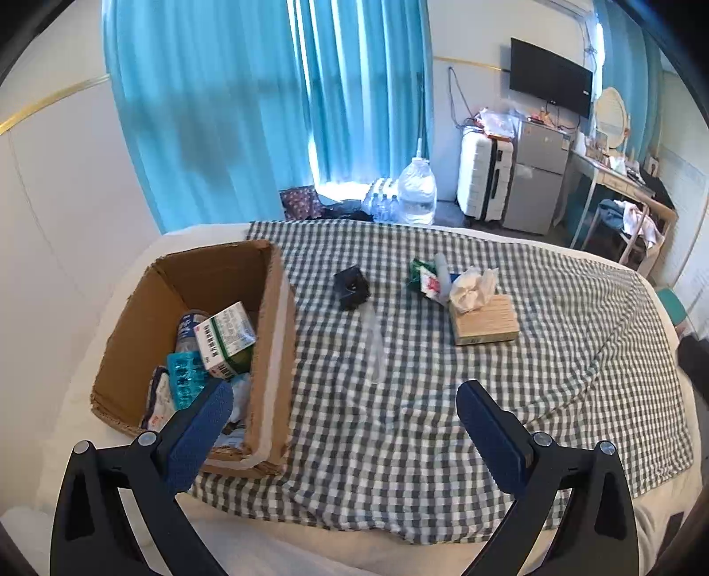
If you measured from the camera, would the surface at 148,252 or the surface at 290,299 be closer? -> surface at 290,299
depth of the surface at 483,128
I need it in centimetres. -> 127.8
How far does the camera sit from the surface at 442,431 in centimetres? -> 30.2
